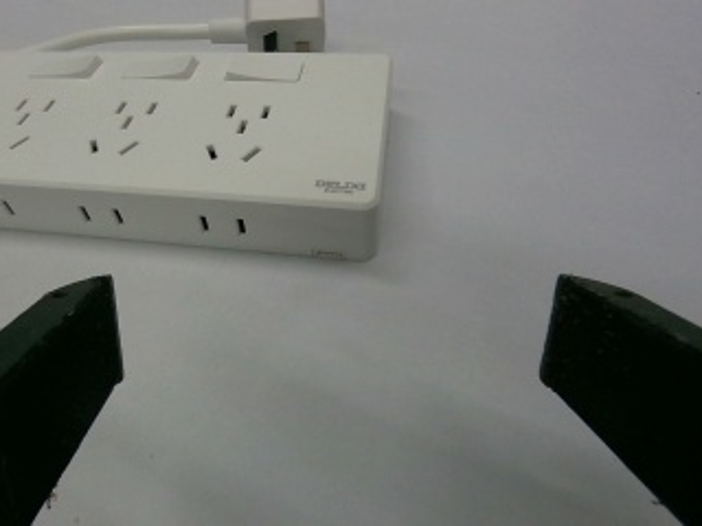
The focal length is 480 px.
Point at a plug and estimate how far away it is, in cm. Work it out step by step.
Position in the image: (286, 23)
Edge pixels: (246, 26), (323, 26)
Size in pixels = 323 - 246 = 77 px
Actual size ≈ 3.3 cm
Distance from the camera = focal length · actual size / size in pixels = 480 · 3.3 / 77 = 20.6 cm
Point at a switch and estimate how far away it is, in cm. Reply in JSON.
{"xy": [176, 66], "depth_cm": 19.1}
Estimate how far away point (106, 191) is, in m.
0.154
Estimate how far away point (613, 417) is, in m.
0.079
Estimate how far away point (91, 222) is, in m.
0.166
